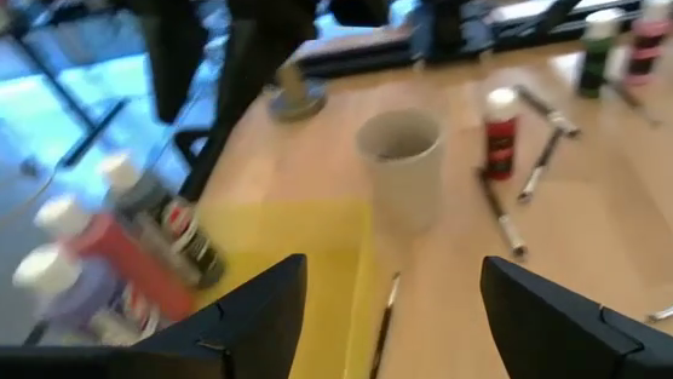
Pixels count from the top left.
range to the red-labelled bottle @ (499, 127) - 0.383 m.
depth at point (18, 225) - 2.185 m.
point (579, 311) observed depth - 0.069 m.
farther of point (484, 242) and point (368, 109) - Point (368, 109).
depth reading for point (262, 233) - 0.426 m.
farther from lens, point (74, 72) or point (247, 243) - Point (74, 72).
